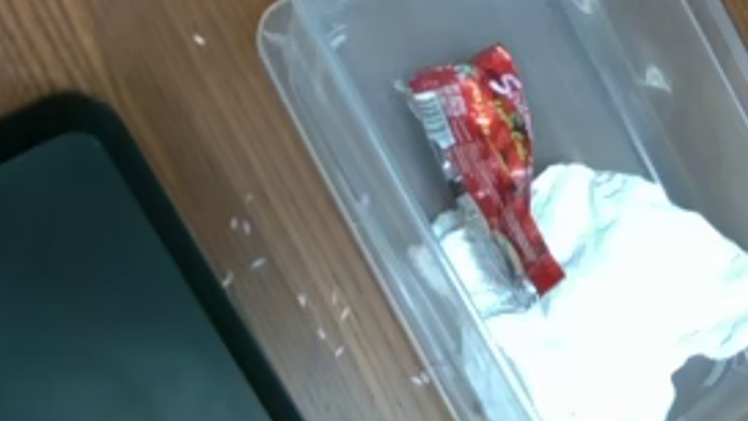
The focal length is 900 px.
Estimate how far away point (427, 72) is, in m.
0.474
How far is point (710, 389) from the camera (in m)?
0.523
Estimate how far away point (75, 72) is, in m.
0.427
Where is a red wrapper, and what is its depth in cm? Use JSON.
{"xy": [466, 97], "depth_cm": 46.4}
